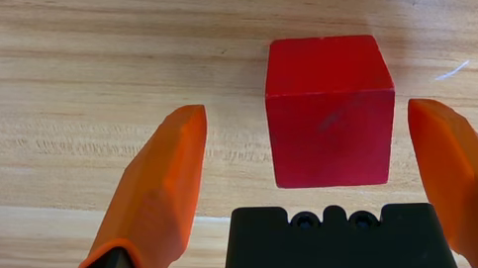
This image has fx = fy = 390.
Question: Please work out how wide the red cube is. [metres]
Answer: 0.039 meters

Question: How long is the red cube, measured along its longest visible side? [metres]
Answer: 0.055 meters

